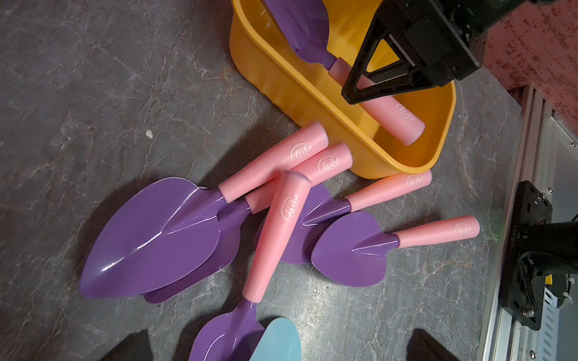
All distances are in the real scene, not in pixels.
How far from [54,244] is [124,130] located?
0.095 metres

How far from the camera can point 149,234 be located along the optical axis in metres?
0.196

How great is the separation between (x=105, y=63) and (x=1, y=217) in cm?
13.6

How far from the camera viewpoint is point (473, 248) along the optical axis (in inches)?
14.33

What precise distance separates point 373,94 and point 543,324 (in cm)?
40.4

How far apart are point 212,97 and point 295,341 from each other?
0.226 metres

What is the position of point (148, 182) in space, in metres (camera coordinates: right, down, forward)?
(-0.118, 0.002, 0.216)

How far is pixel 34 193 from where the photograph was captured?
0.182 m

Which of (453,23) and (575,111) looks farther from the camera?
(575,111)

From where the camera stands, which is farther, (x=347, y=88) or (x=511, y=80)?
(x=511, y=80)

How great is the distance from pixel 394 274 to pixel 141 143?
0.285 metres

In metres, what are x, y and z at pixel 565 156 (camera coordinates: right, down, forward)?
(0.515, -0.041, 0.525)

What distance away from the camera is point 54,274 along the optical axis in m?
0.175

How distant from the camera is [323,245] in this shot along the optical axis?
257 mm

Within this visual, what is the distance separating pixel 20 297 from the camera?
0.165 meters

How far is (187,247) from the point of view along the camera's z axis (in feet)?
0.693

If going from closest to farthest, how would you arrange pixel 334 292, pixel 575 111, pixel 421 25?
pixel 421 25 < pixel 334 292 < pixel 575 111

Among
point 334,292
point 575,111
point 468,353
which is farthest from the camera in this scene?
point 575,111

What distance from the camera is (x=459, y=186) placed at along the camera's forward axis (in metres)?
0.383

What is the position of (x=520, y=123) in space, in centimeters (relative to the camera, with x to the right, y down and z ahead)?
(40.7, -9.3, 49.5)

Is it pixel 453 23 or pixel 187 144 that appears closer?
pixel 453 23

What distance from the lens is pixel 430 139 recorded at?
0.293 m

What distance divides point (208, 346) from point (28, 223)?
0.503 feet
